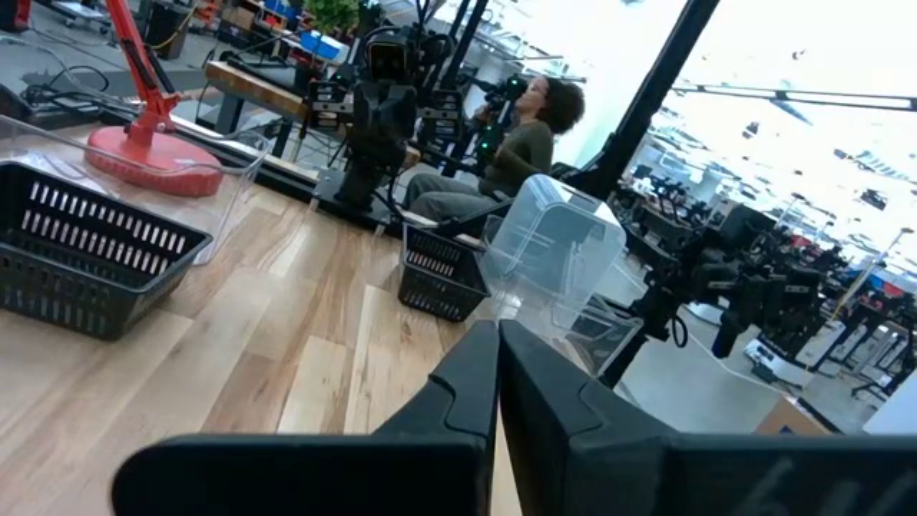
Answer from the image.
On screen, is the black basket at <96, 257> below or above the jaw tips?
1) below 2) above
2) above
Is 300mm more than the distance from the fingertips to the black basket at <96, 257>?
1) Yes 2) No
2) No
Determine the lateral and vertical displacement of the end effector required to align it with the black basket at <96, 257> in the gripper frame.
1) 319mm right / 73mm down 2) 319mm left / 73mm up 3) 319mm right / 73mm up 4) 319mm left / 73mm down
4) 319mm left / 73mm down
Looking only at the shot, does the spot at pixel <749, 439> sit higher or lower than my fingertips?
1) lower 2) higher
1) lower
